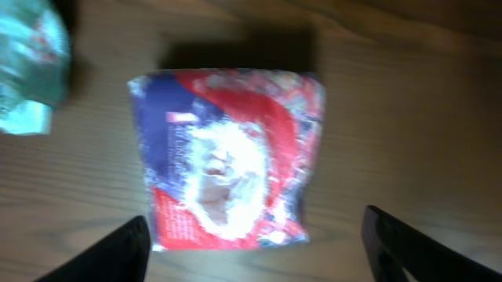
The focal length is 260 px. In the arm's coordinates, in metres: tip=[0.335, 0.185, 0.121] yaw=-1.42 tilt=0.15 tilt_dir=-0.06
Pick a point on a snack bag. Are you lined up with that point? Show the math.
Snack bag: pixel (229, 124)
Spot straight below the gripper: (245, 165)
Error right in the image ≈ -0.009 m
Error up in the image ≈ 0.026 m
Image right, in the arm's axes = (cos(yaw), sin(yaw)) = (cos(-1.42), sin(-1.42)) = (0.150, -0.989)
Image up, in the arm's axes = (-sin(yaw), cos(yaw)) = (0.989, 0.150)
Move = error right · image right + error up · image up = -0.009 · (0.150, -0.989) + 0.026 · (0.989, 0.150) = (0.024, 0.013) m
New position = tip + move = (0.335, 0.185) + (0.024, 0.013) = (0.359, 0.198) m
Distance to move = √(0.024² + 0.013²) = 0.027 m
Lined up (within 0.02 m)? 0.027 ≥ 0.02, so no
